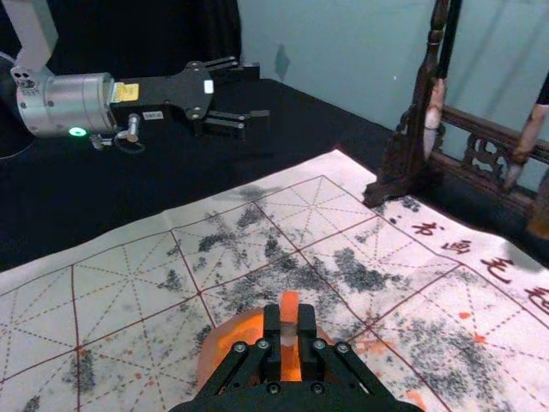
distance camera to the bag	can't see any bag
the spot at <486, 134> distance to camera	265 millimetres
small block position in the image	<290, 308>
